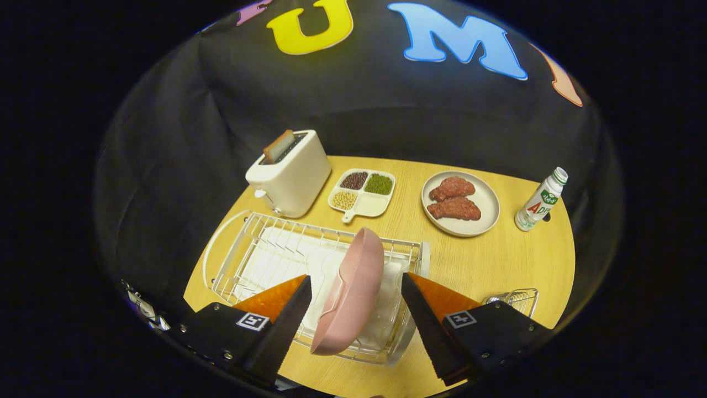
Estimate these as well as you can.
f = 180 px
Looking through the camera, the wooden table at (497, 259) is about 28.2 cm away.
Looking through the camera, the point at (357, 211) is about 43.3 cm away.
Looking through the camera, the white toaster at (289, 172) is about 38.2 cm away.
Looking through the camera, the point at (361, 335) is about 23.4 cm away.
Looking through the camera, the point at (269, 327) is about 6.3 cm away.
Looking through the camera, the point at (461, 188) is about 41.3 cm away.
